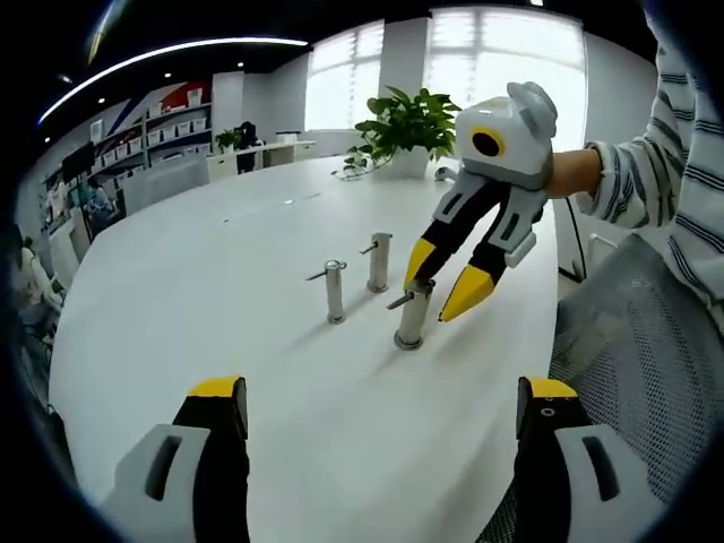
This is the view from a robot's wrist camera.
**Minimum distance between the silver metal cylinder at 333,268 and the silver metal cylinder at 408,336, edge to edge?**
5 cm

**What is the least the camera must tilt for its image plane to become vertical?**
34°

